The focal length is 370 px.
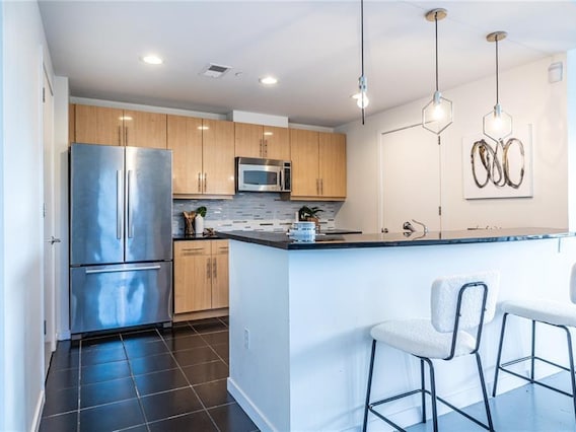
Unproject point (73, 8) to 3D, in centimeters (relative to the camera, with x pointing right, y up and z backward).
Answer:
(-132, 128, -224)

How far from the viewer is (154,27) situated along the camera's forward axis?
2.50m

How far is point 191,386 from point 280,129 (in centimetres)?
333

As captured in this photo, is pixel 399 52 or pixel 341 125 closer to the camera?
pixel 399 52

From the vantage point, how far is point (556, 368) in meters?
2.70

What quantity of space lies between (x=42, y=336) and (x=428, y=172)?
12.6 ft

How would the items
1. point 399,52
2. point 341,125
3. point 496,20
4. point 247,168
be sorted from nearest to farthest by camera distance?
point 496,20, point 399,52, point 247,168, point 341,125

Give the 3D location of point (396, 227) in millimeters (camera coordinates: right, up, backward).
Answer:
(1322, -143, -4609)

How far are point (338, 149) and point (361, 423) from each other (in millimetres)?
3938

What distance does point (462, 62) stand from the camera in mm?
3206

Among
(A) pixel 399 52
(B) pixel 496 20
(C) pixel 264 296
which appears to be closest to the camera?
(C) pixel 264 296

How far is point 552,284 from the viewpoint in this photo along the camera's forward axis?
2.66 meters

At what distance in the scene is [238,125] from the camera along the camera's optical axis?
454cm

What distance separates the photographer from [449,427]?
6.65 feet

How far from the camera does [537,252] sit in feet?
8.49

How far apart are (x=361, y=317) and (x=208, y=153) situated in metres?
3.02

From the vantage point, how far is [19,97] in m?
1.60

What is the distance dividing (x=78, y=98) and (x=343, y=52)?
9.44 ft

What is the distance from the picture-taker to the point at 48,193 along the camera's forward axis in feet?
9.64

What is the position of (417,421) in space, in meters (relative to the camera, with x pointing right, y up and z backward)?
(0.71, -1.12, -2.06)

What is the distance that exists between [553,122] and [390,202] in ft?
6.19

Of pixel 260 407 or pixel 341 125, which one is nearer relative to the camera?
pixel 260 407

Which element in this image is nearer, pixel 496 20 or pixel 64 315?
pixel 496 20
